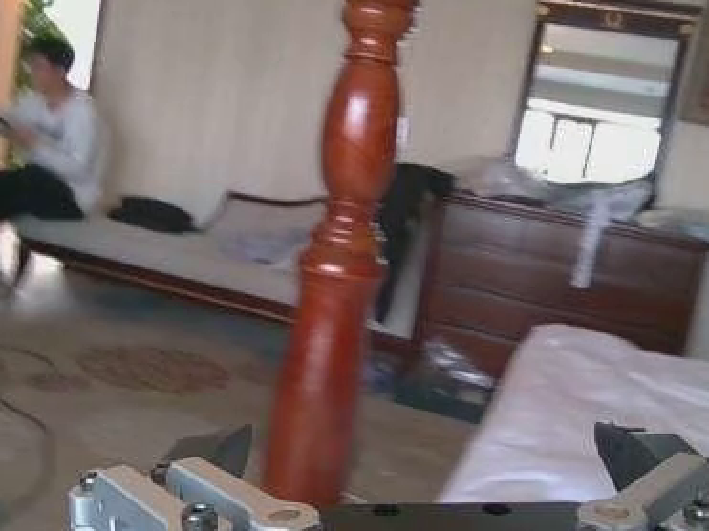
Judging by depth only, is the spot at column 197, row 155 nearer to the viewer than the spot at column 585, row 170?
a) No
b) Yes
a) No
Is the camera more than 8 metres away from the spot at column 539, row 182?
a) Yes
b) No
b) No
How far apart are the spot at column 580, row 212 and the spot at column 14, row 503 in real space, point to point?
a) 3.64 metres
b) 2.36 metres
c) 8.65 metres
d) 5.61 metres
b) 2.36 metres
